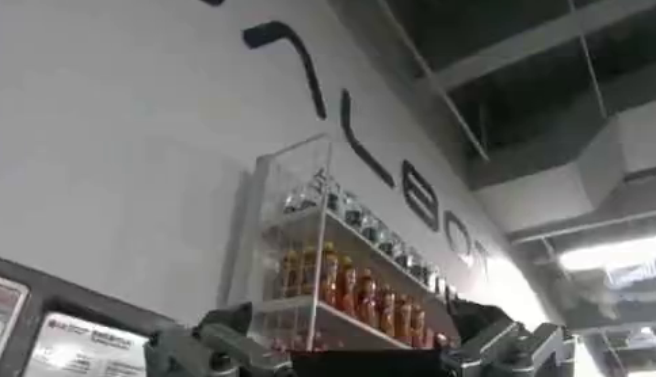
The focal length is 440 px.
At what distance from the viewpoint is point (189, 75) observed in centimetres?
51.3

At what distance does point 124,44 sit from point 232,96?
143 millimetres

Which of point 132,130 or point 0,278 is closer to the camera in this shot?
point 0,278

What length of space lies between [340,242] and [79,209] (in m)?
0.289

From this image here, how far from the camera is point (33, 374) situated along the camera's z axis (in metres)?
0.137

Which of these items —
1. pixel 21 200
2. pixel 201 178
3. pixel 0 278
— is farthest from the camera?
pixel 201 178

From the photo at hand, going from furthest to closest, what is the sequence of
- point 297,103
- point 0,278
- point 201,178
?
point 297,103 > point 201,178 > point 0,278

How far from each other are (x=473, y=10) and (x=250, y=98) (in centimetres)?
62.1

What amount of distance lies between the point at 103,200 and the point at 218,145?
15.9 centimetres

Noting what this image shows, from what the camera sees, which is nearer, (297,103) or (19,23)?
(19,23)

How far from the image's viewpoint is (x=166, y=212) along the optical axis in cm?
43.3

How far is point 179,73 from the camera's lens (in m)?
0.502

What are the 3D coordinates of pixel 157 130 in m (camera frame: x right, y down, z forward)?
(-0.178, -0.060, 0.455)

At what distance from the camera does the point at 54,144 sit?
0.370 meters

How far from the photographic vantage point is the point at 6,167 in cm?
33.5

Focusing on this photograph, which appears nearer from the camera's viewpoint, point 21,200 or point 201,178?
point 21,200

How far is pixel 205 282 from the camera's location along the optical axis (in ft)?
1.449

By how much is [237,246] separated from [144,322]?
1.037 feet

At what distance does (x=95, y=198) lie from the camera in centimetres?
38.3

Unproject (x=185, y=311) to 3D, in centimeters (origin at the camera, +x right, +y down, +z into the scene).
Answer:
(-13.7, 11.7, 41.4)

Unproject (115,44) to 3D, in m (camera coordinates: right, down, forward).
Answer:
(-0.219, -0.149, 0.447)

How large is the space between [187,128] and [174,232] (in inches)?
4.87

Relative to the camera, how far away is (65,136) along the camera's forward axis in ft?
1.243
